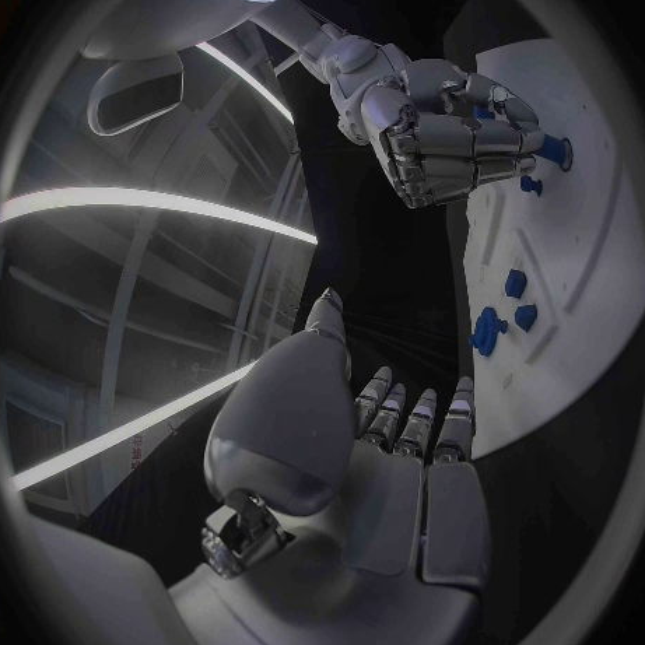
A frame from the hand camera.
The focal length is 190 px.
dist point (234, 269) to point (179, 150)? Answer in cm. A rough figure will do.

approx. 154 cm

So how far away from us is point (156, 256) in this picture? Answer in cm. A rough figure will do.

approx. 151 cm

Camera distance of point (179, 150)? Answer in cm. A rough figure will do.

approx. 165 cm

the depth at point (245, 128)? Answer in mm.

approx. 2211 mm

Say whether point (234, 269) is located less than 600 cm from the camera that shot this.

yes

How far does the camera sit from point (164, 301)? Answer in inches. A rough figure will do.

approx. 68 in

